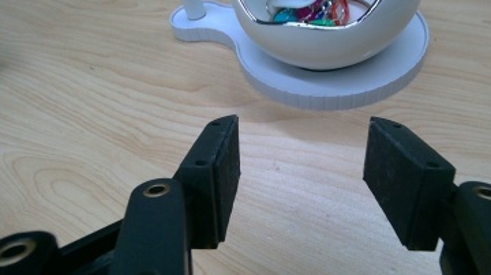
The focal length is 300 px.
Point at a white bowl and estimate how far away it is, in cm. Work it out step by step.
Location: (313, 46)
Edges: (237, 18), (411, 18)
Size in pixels = 411 - 237 = 174 px
Actual size ≈ 11.5 cm
Depth = focal length * actual size / size in pixels = 300 * 11.5 / 174 = 19.8 cm
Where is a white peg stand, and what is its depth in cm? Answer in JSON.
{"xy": [348, 87], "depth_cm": 21.9}
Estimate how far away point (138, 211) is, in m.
0.062
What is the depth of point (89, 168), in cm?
22.4
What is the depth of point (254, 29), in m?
0.197
